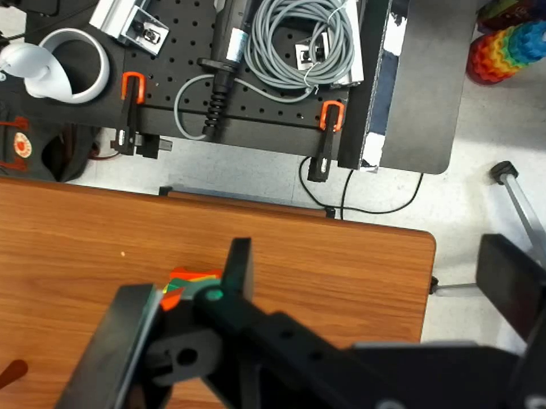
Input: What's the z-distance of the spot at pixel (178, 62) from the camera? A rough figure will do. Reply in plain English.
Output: Its depth is about 55 centimeters.
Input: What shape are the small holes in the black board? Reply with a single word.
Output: Round
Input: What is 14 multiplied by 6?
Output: 14 multiplied by 6 is 84.
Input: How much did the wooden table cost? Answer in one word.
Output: Unknown
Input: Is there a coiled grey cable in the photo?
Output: Yes, a coiled grey cable lies on the black perforated board.
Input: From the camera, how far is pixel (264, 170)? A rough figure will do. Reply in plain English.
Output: It's about 136 centimeters away.
